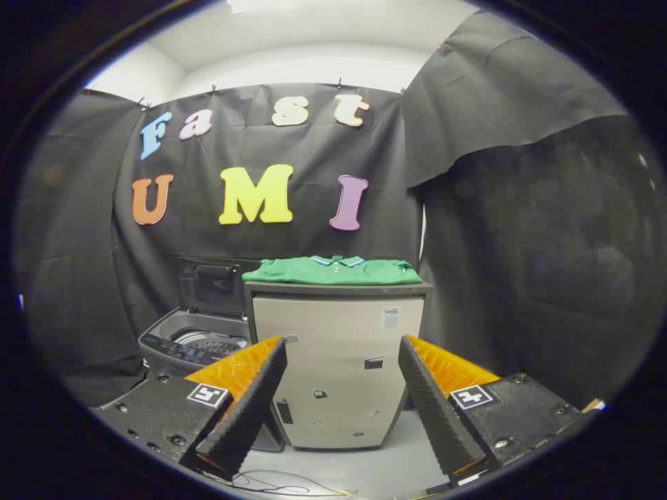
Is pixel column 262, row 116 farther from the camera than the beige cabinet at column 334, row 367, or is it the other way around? pixel column 262, row 116
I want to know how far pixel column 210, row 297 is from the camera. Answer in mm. 709 millimetres
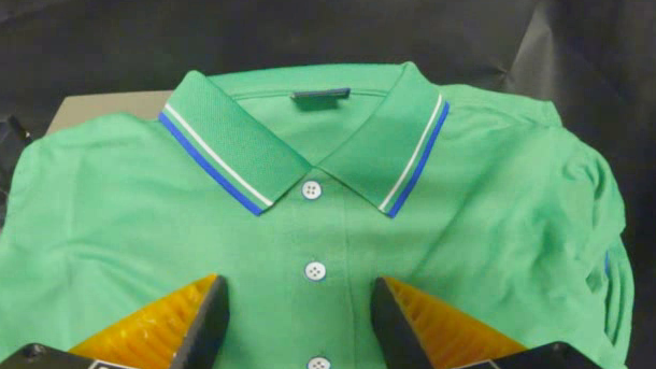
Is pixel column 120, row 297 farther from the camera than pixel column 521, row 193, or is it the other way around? pixel column 521, row 193
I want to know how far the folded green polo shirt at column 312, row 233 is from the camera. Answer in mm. 146 millimetres
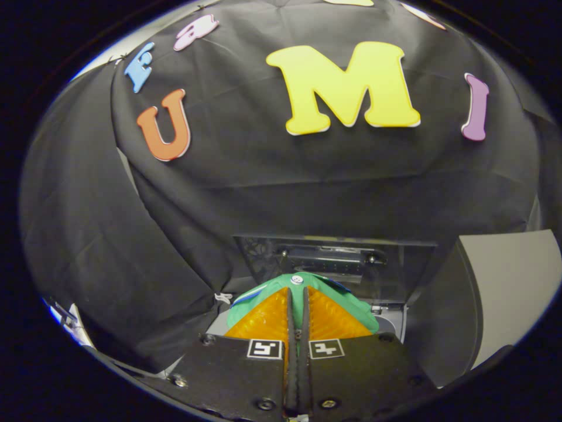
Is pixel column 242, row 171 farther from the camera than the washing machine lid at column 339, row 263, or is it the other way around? pixel column 242, row 171
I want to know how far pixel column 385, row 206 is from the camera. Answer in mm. 547 millimetres
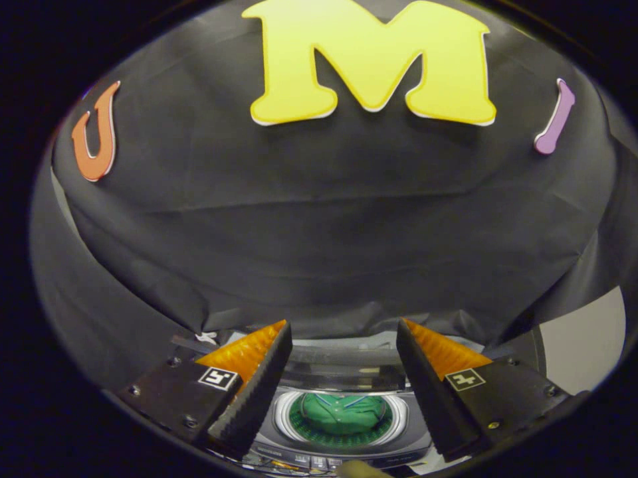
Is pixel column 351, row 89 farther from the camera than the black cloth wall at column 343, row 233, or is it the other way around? the black cloth wall at column 343, row 233
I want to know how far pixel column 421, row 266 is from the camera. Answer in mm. 524 millimetres
